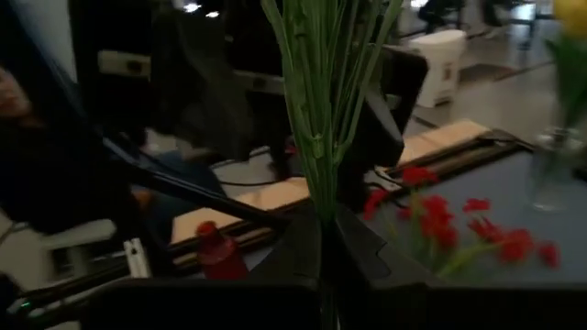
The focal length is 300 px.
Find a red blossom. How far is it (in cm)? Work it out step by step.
Pixel: (548, 253)
Edge pixels: (545, 242), (553, 267)
Apparent size = √((553 − 545)² + (267 − 242)²) = 26 px
Real size ≈ 3.7 cm
Depth = focal length × real size ÷ apparent size = 300 × 3.7 ÷ 26 = 42.7 cm
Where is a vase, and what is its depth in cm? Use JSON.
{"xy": [559, 143], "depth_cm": 42.1}
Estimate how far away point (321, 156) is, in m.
0.106
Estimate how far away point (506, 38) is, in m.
4.353
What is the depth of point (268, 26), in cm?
15.8
